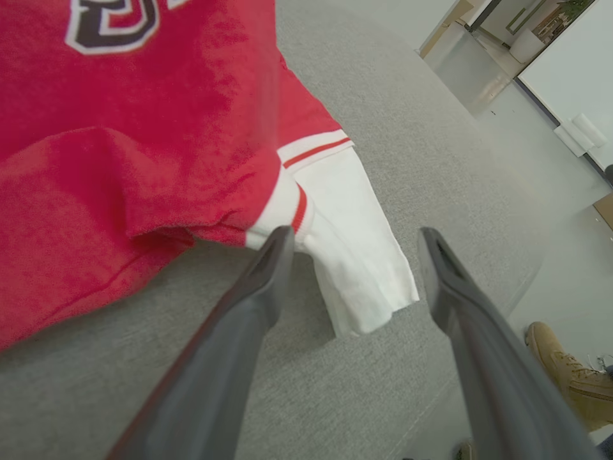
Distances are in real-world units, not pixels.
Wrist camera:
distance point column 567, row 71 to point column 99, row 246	3.63 m
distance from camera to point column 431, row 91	0.44 m
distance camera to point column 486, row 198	0.35 m
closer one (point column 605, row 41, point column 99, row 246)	point column 99, row 246
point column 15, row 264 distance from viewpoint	0.09 m
